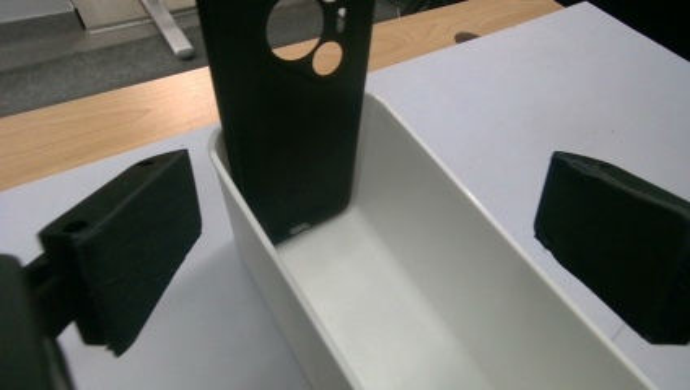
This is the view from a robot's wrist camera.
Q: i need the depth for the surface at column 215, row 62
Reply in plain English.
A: The surface at column 215, row 62 sits about 5.5in away.
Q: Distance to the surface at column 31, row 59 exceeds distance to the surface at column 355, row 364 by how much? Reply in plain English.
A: I'd say 39.3in.
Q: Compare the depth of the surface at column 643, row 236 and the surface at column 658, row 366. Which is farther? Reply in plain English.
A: My answer is the surface at column 658, row 366.
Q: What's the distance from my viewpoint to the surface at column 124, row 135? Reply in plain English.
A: Looks like 11.6in.
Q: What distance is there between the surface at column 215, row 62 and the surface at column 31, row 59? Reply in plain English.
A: About 60.0in.
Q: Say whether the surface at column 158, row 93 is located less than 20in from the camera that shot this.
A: Yes
